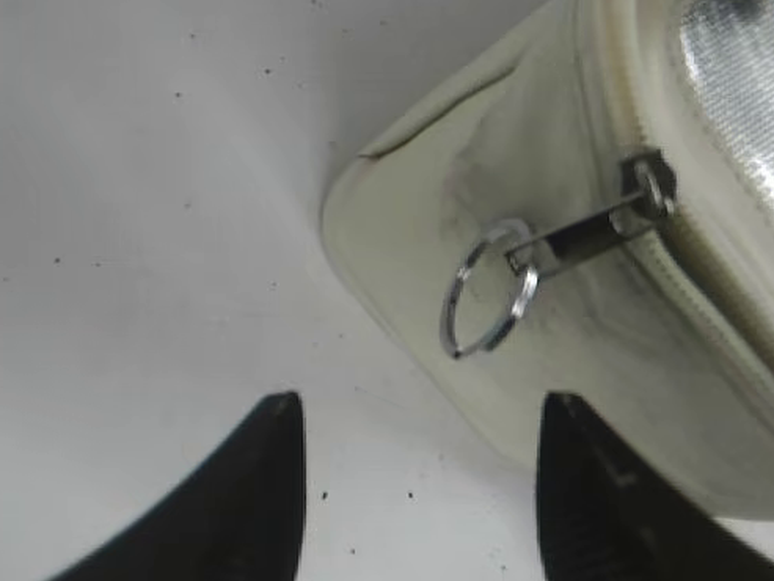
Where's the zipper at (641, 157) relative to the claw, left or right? right
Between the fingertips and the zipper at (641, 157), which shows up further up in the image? the zipper at (641, 157)
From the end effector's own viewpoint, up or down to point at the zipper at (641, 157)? up
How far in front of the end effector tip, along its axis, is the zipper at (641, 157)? 3.0 cm
